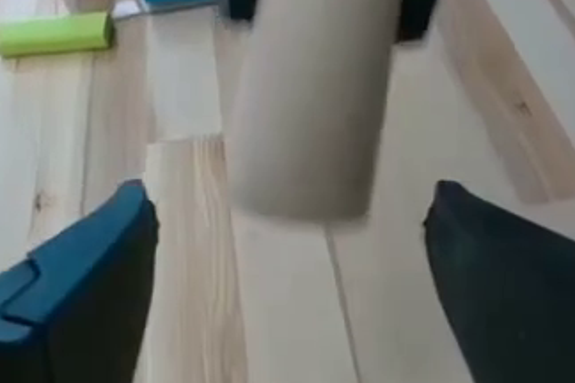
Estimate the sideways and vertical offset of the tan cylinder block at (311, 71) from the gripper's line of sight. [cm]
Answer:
Right 0.3 centimeters, up 2.7 centimeters
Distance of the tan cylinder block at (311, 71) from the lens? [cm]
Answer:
10.4 centimeters
